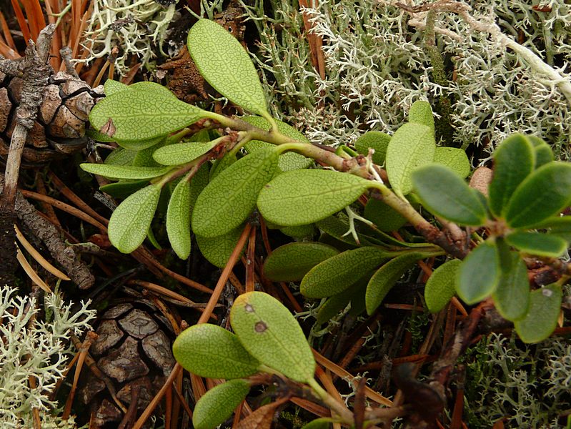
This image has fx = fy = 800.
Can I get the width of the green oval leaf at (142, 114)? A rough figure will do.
~1 centimetre
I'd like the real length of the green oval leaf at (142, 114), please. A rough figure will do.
~2 centimetres
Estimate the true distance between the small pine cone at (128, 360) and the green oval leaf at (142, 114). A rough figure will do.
~5 centimetres
